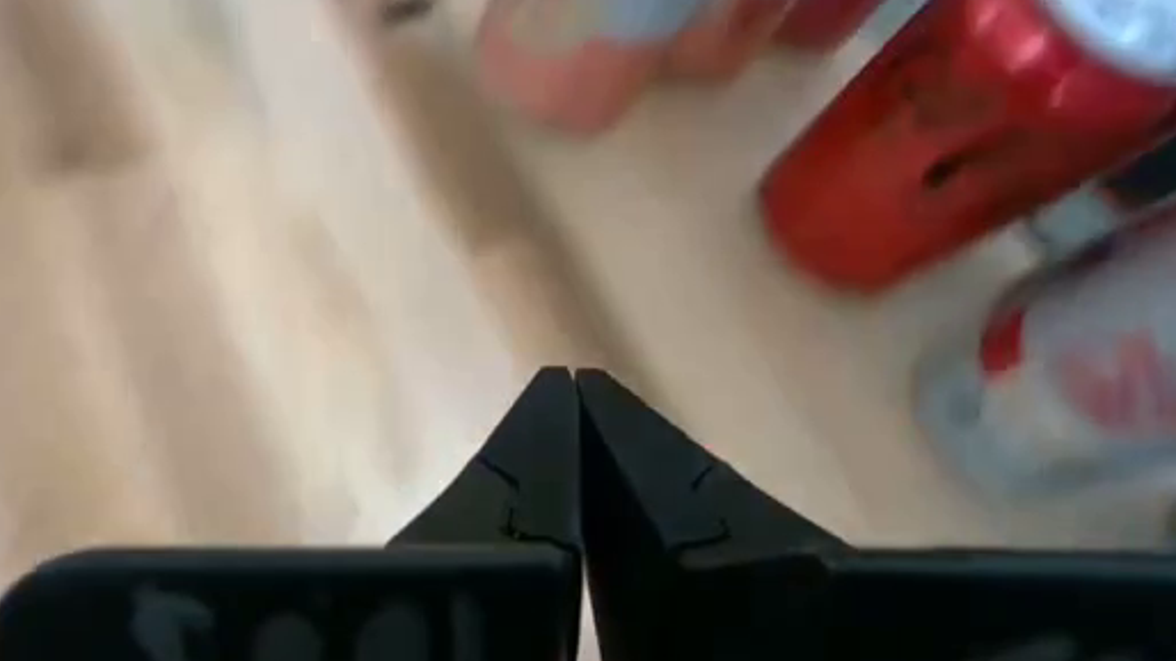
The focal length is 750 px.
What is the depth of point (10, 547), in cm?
22.0
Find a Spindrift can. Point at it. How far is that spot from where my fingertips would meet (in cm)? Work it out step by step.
Where the fingertips would meet: at (574, 401), depth ≈ 10.9 cm
Spindrift can: at (1071, 396), depth ≈ 21.2 cm
Ahead = object depth - fingertip depth = 21.2 - 10.9 = 10.3 cm
Right of the fingertips ≈ 15.3 cm
Down from the fingertips ≈ 1.7 cm
Straight-line distance = √(ahead² + right² + down²) = √(10.3² + 15.3² + 1.7²) = 18.5 cm
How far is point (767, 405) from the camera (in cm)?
25.1
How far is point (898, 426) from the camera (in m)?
0.260
